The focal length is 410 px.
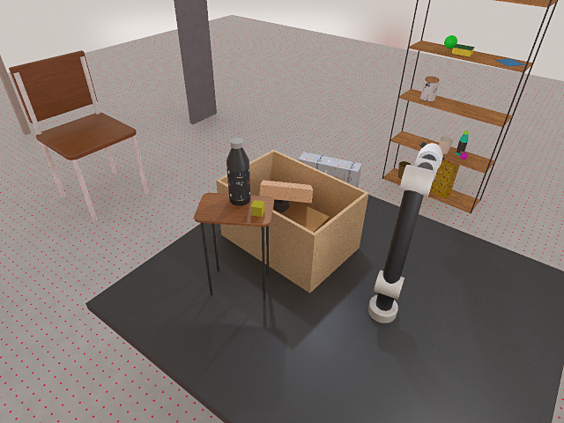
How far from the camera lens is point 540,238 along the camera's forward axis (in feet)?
7.988

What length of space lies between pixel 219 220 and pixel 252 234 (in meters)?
0.267

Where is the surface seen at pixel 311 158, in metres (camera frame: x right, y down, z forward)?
(0.108, -0.195, 1.494)

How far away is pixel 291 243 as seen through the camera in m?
1.129

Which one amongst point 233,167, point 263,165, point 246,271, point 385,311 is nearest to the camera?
point 233,167

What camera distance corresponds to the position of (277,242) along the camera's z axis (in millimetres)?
1174

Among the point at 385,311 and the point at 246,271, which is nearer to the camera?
the point at 385,311

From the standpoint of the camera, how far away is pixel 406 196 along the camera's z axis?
0.928 metres

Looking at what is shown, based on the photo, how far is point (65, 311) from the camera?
196.0cm

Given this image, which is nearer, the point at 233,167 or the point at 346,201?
the point at 233,167

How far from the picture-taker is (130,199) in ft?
8.806

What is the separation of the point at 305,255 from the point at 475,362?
0.498 meters

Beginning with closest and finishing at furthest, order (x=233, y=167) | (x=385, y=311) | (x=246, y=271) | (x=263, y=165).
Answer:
(x=233, y=167) → (x=385, y=311) → (x=246, y=271) → (x=263, y=165)

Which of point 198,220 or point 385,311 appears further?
point 385,311

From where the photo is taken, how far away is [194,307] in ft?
3.711

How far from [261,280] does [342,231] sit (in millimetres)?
282

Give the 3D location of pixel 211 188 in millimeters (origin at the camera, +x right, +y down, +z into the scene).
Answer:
(-482, -161, 2802)

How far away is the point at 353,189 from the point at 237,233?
39.0 cm

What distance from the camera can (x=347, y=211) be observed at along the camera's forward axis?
114.1 centimetres

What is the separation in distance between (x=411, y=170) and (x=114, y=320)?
2.801ft

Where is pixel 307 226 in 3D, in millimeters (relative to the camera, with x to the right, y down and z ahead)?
(77, 47, 1246)

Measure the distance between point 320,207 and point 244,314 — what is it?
445 millimetres

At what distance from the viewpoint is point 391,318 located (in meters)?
1.089
